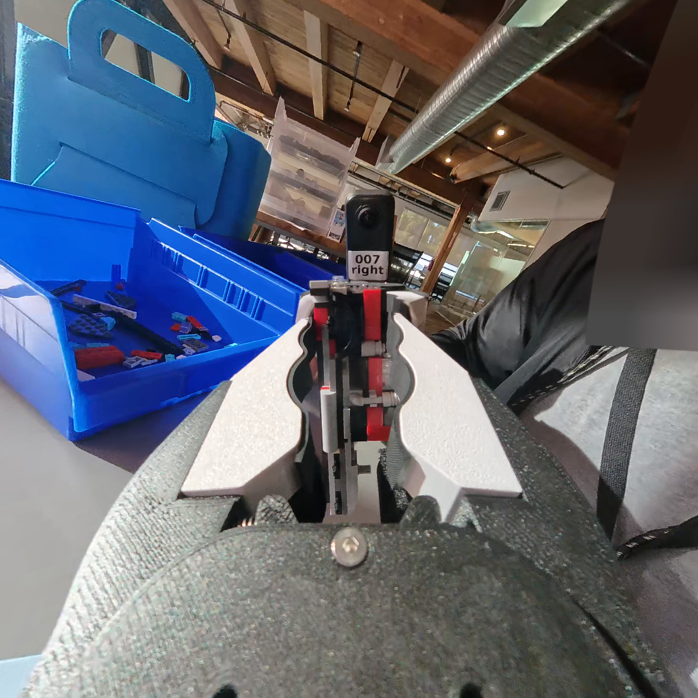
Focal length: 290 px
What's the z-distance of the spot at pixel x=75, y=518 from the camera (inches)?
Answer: Seen from the camera, the spot at pixel x=75, y=518 lies at a depth of 6.0 inches.
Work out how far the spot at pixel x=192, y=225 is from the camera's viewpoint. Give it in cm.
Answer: The spot at pixel x=192, y=225 has a depth from the camera of 47.8 centimetres.
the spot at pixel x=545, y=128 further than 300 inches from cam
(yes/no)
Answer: no
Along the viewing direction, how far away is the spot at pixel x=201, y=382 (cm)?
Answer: The spot at pixel x=201, y=382 sits 23.7 centimetres from the camera.
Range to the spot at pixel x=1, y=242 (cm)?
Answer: The spot at pixel x=1, y=242 is at a depth of 30.3 centimetres.
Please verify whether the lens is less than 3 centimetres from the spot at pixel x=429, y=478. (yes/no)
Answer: no
